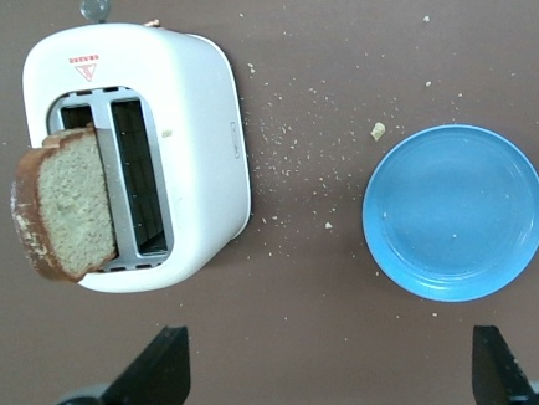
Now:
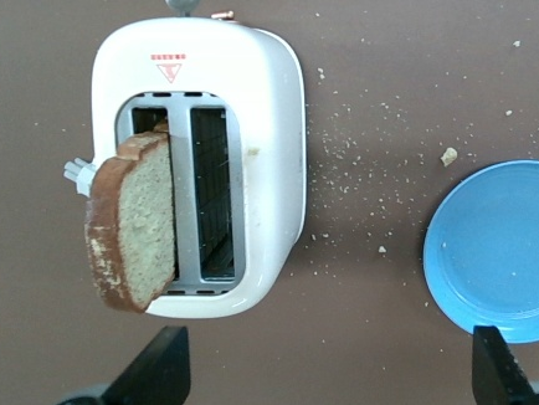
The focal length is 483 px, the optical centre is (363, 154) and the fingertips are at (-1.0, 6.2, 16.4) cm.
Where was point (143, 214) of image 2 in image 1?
[69, 195]
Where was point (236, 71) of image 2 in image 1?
[145, 64]
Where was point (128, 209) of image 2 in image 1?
[50, 189]
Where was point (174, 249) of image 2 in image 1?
[111, 229]
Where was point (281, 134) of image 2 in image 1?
[198, 119]
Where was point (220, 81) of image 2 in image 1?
[132, 74]
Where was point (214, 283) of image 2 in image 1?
[149, 257]
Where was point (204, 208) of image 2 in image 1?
[138, 192]
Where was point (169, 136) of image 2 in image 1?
[95, 128]
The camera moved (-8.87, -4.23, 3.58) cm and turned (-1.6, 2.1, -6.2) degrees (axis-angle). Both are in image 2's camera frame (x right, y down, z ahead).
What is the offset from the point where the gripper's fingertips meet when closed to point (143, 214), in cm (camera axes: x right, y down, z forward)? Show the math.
Same point in image 1: (69, 195)
Lens distortion: small
Without the rotation = (69, 195) rotated by (1.6, -2.1, 6.2) degrees = (42, 149)
Disparity in x = 42 - 143 = -101 px
Pixels from centre = 42 - 363 = -321 px
Depth = (focal length * move right - pixels from centre * move ahead) / disparity = (483 * (-8.87) - (-321) * 3.58) / (-101) = (-4284.21 - (-1149.18)) / (-101) = -3135.03 / (-101) = 31.0 cm
Right of the camera = (x - centre x) * depth / focal length = (143 - 363) * 31.0 / 483 = -14.1 cm
Down from the camera = (y - centre y) * depth / focal length = (214 - 154) * 31.0 / 483 = 3.9 cm
Offset = (right, down, depth) - fingertips = (-14.1, 3.9, 31.0) - (-1.0, 6.2, 16.4) = (-13.1, -2.3, 14.6) cm
Between the fingers? no
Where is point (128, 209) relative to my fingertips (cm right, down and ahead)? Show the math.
Same point in image 1: (50, 189)
Lens distortion: small
Without the rotation = (50, 189) rotated by (1.6, -2.1, 6.2) degrees = (23, 140)
Disparity in x = 23 - 128 = -105 px
Pixels from centre = 23 - 363 = -340 px
Depth = (focal length * move right - pixels from centre * move ahead) / disparity = (483 * (-8.87) - (-340) * 3.58) / (-105) = (-4284.21 - (-1217.2)) / (-105) = -3067.01 / (-105) = 29.2 cm
Right of the camera = (x - centre x) * depth / focal length = (128 - 363) * 29.2 / 483 = -14.2 cm
Down from the camera = (y - centre y) * depth / focal length = (209 - 154) * 29.2 / 483 = 3.3 cm
Offset = (right, down, depth) - fingertips = (-14.2, 3.3, 29.2) - (-1.0, 6.2, 16.4) = (-13.2, -2.9, 12.8) cm
Between the fingers? no
